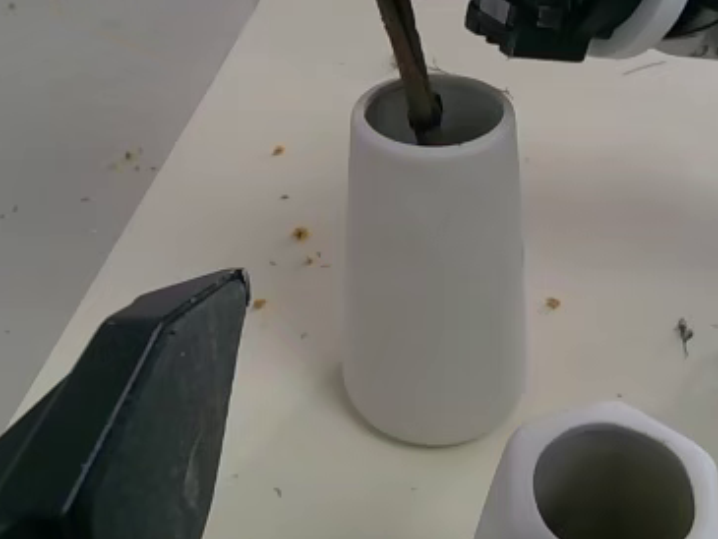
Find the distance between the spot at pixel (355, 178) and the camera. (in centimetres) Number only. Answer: 25.8
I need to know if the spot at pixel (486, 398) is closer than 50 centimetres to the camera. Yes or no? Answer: Yes
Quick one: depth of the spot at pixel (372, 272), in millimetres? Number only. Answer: 277
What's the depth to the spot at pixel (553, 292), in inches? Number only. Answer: 14.8
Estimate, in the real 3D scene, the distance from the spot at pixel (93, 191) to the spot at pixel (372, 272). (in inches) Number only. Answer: 10.3
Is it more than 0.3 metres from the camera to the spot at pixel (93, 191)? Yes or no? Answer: Yes
